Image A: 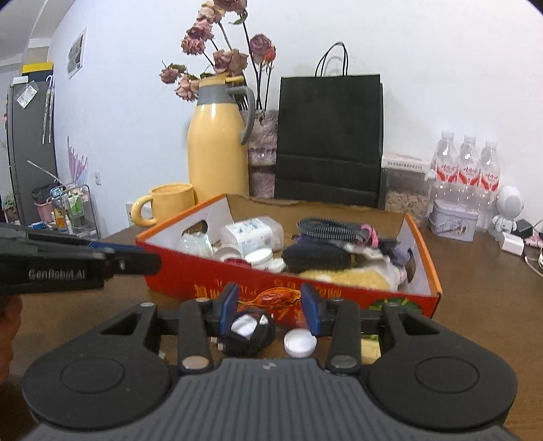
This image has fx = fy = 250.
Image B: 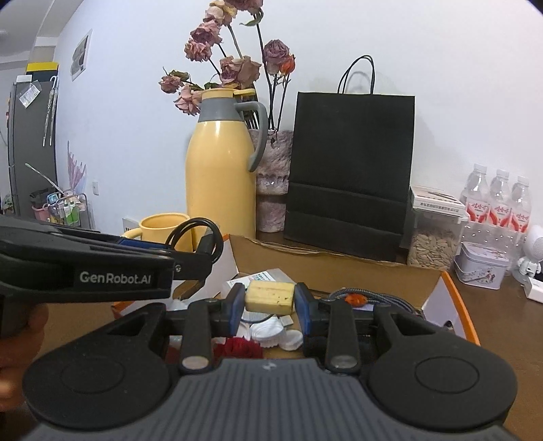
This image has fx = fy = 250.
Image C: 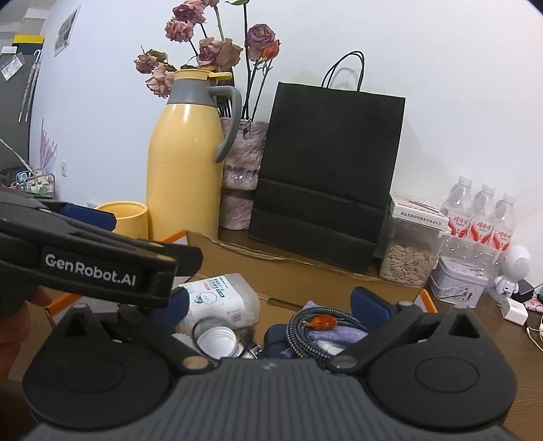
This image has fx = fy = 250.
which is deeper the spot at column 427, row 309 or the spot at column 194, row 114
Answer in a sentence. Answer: The spot at column 194, row 114 is the more distant one.
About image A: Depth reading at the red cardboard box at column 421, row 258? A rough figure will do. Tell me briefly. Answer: 244 millimeters from the camera.
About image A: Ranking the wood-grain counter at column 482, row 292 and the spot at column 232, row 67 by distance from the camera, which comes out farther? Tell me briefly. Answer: It would be the spot at column 232, row 67.
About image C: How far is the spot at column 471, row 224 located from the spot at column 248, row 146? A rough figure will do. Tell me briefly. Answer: The distance is about 486 millimeters.
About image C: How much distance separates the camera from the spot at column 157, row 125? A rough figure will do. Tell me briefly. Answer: Depth: 372 millimeters.
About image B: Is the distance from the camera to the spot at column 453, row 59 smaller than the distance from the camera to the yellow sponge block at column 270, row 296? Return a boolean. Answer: False
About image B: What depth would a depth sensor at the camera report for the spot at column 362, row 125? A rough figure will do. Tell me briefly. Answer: I'd estimate 432 millimeters.
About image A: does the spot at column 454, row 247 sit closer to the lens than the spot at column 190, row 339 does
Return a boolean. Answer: False
